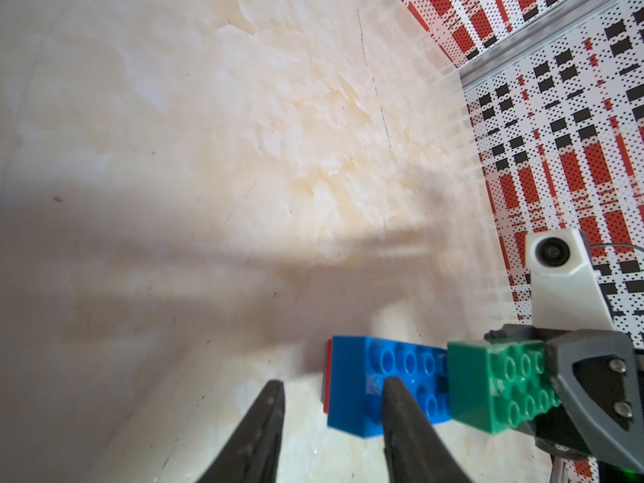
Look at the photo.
Please identify which of the spot at [124, 336] and the spot at [517, 395] is nearest the camera.
The spot at [124, 336].
Could you estimate how far the spot at [32, 335] is from the camera?
3.4 inches.
I need to know which is nearer the camera, the spot at [422, 451] or the spot at [334, 459].
The spot at [422, 451].
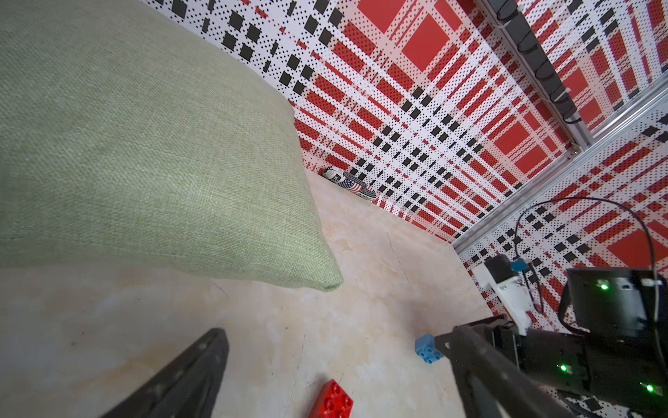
Please identify which of the spot at [537, 286] and the spot at [216, 236] is nearest the camera.
The spot at [216, 236].
Could you estimate how far the spot at [304, 256] is from the camera?
8.4 inches.
I need to know which is nearer the camera, the spot at [79, 47] or the spot at [555, 98].
The spot at [79, 47].
